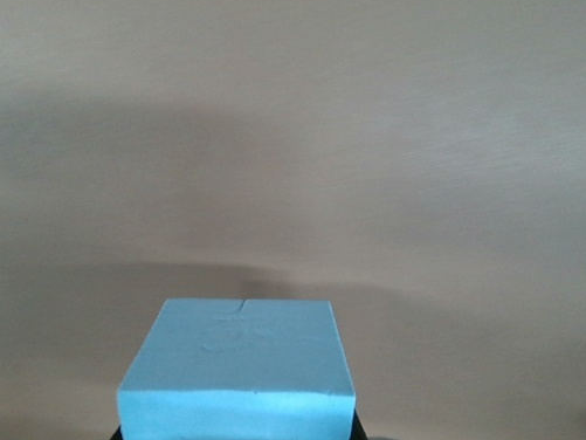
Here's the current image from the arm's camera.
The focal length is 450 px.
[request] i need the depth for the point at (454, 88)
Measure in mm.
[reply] 202 mm
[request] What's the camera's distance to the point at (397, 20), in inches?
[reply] 8 in
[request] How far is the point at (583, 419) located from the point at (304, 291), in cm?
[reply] 16 cm
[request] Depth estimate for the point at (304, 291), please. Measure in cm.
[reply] 22 cm
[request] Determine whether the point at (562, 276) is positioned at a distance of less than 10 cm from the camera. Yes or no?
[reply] No
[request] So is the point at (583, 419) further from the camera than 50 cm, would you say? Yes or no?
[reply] No
